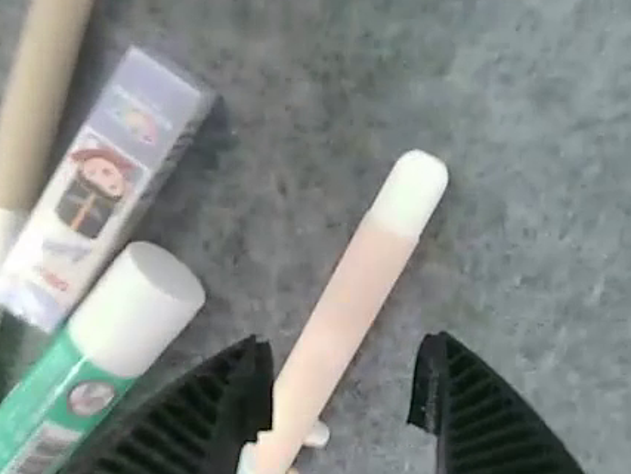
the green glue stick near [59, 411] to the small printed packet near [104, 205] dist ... 45 mm
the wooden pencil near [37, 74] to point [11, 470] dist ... 83 mm
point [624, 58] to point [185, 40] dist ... 84 mm
